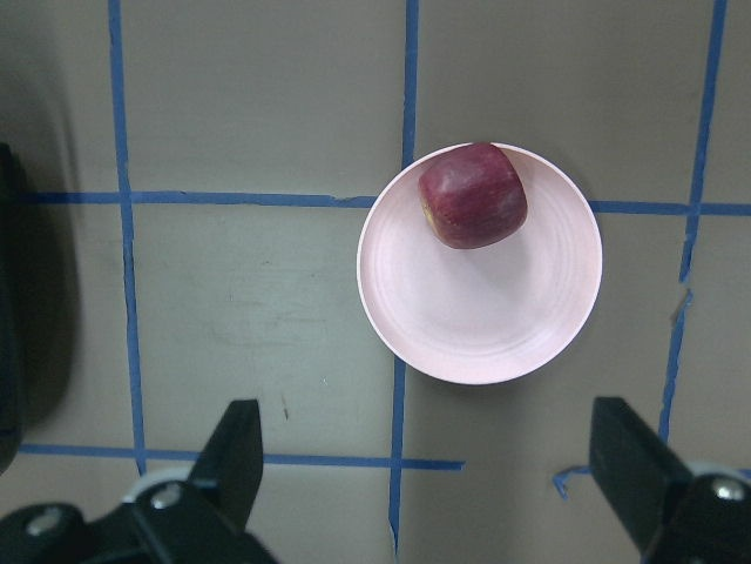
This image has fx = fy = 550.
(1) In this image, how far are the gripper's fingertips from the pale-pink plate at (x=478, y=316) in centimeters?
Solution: 32.2 cm
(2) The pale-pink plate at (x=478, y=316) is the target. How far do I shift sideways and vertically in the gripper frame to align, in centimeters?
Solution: right by 6.2 cm, down by 5.7 cm
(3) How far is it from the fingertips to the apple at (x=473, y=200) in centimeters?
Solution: 24.8 cm
